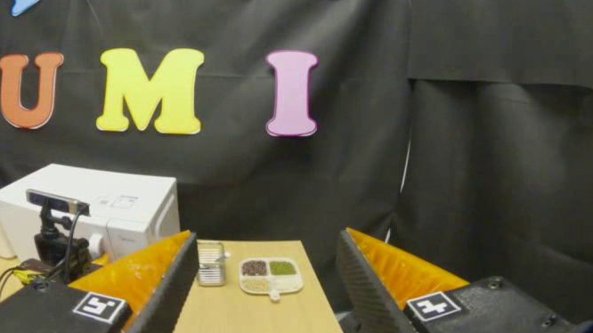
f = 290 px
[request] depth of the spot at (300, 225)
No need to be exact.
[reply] That's 1.03 m.
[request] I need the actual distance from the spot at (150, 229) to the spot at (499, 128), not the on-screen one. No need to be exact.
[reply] Looks like 0.90 m.
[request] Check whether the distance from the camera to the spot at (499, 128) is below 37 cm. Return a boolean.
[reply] False
